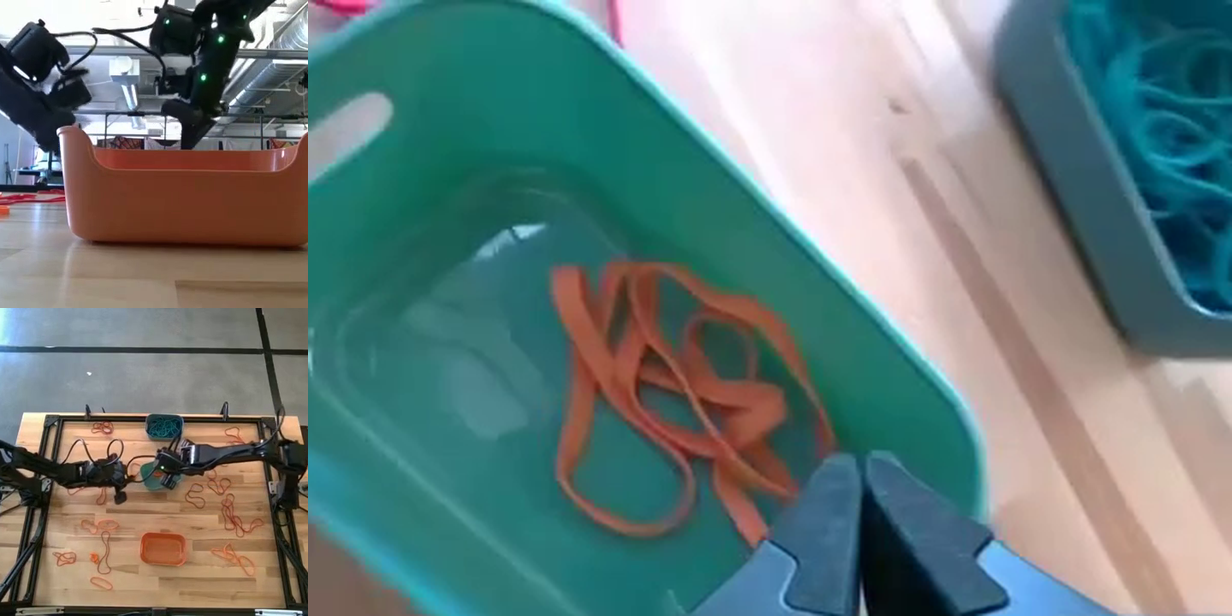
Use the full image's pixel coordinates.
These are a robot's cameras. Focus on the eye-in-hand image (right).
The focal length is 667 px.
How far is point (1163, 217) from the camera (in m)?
0.210
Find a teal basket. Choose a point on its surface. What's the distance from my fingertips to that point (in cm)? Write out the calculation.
Where the fingertips would meet: pixel (867, 481), depth ≈ 10.9 cm
Teal basket: pixel (527, 430), depth ≈ 16.9 cm
Ahead = object depth − fingertip depth = 16.9 − 10.9 = 6.0 cm
Right of the fingertips ≈ -8.1 cm
Down from the fingertips ≈ -0.3 cm
Total distance = √(ahead² + right² + down²) = √(6.0² + (-8.1)² + (-0.3)²) = 10.1 cm
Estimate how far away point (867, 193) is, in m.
0.208
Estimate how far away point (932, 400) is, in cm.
15.5
